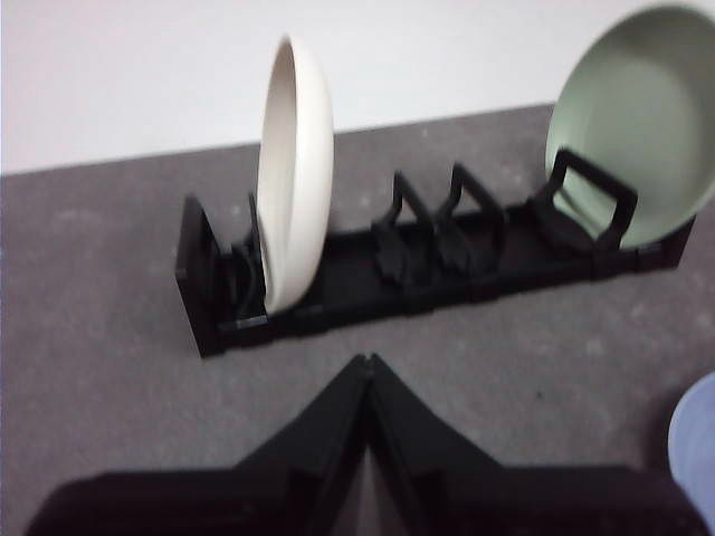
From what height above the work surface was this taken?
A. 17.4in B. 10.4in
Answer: B
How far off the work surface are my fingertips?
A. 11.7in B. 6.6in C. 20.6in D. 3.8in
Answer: B
